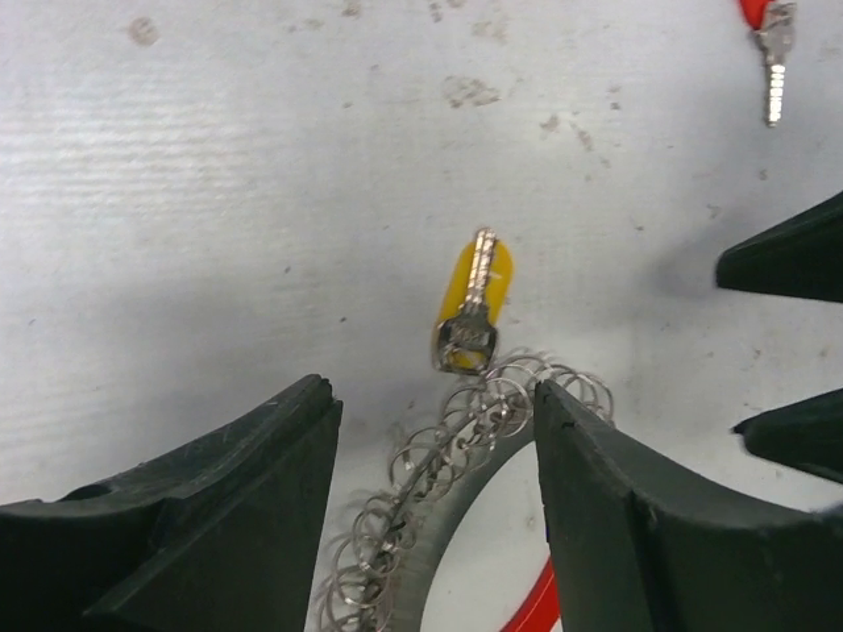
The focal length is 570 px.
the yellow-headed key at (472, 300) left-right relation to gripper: Right.
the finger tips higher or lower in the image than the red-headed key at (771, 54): Lower.
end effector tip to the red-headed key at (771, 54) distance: 24cm.
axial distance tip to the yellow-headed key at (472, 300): 6cm.
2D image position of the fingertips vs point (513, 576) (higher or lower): Higher.
